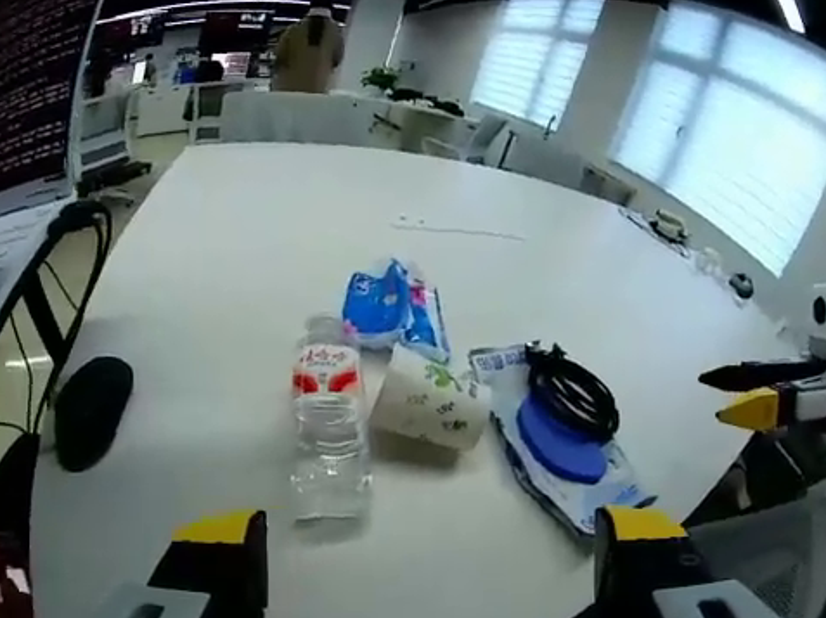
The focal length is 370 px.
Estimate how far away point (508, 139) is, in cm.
281.7
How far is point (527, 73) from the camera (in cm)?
289.6
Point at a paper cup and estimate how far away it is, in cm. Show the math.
Pixel: (433, 404)
Opposite edges: (383, 385), (486, 421)
Apparent size = √((486 − 383)² + (421 − 385)²) = 109 px
Physical size ≈ 7.7 cm
Depth = focal length × physical size ÷ apparent size = 370 × 7.7 ÷ 109 = 26.1 cm
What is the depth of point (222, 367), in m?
0.28
